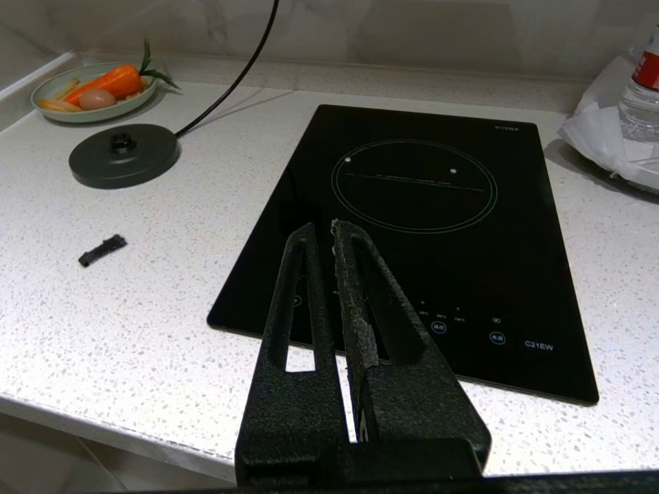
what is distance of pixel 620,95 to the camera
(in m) 0.577 m
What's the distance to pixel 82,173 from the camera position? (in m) 0.531 m
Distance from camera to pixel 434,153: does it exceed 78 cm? no
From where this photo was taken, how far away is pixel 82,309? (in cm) 39.3 cm
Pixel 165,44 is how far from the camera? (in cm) 74.0 cm
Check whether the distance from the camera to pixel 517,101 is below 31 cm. no
